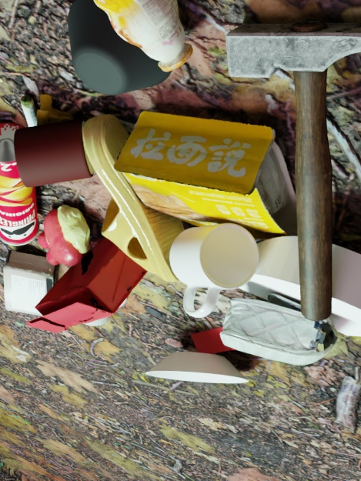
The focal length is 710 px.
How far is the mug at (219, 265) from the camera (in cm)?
82.4
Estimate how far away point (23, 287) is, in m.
1.265
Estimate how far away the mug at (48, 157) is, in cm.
87.8
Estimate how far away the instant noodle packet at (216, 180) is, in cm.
81.6
